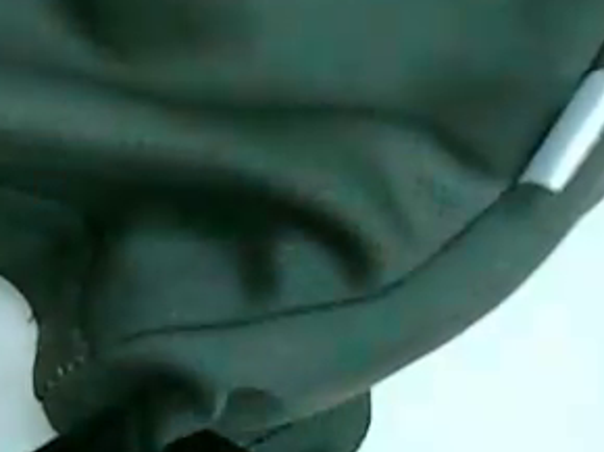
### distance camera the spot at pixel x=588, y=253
approx. 146 millimeters

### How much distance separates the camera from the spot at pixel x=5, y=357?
approx. 145 millimeters

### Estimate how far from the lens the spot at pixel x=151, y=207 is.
approx. 136 millimeters

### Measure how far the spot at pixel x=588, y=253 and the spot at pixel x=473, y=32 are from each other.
approx. 37 millimeters

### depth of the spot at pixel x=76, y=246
approx. 138 millimeters

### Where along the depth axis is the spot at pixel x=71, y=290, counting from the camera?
approx. 138 millimeters

